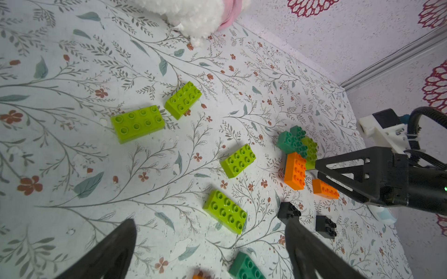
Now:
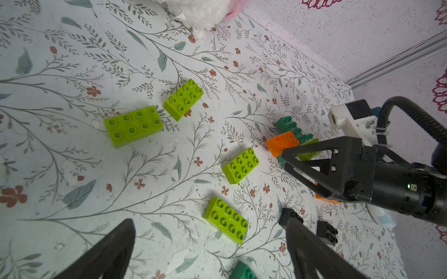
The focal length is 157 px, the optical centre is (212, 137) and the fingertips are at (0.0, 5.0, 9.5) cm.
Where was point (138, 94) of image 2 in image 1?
[141, 96]
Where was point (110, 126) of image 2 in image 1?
[117, 122]
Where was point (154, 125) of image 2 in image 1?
[156, 122]
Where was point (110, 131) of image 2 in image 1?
[117, 127]
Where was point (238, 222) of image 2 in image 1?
[237, 212]
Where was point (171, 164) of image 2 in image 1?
[172, 158]
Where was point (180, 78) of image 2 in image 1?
[180, 81]
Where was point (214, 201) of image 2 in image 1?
[213, 193]
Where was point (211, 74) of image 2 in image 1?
[208, 78]
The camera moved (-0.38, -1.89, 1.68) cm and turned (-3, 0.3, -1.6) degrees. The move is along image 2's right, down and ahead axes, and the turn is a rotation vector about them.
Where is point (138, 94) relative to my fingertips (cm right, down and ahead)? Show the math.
Match in image 1: (141, 96)
Lens distortion: small
Without the rotation = (141, 96) rotated by (3, -0.3, 1.6) degrees = (140, 85)
Parallax in y = 85 - 94 = -9 px, too small to triangulate
Depth ≈ 22.8 cm
Right of the camera ≈ -10.8 cm
Down from the camera ≈ -5.9 cm
From the fingertips = (right, down, depth) - fingertips = (-10.8, -5.9, 22.8) - (0.0, 5.0, 9.5) = (-10.8, -10.9, 13.3) cm
If I closed now, would that point be between the fingertips? no
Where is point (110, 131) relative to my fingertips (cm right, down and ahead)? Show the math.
Match in image 1: (117, 127)
Lens distortion: small
Without the rotation = (117, 127) rotated by (3, -0.3, 1.6) degrees = (116, 116)
Parallax in y = 116 - 131 = -15 px
Pixels from centre = 116 - 137 = -21 px
Depth = (focal length × move down - pixels from centre × move ahead) / parallax = (157 × (-1.89) - (-21) × 1.68) / (-15) = (-296.73 - (-35.28)) / (-15) = -261.45 / (-15) = 17.4 cm
Right of the camera = (x - centre x) × depth / focal length = (110 - 212) × 17.4 / 157 = -11.3 cm
Down from the camera = (y - centre y) × depth / focal length = (131 - 137) × 17.4 / 157 = -0.7 cm
From the fingertips = (right, down, depth) - fingertips = (-11.3, -0.7, 17.4) - (0.0, 5.0, 9.5) = (-11.3, -5.7, 7.9) cm
If I closed now, would that point be between the fingertips? no
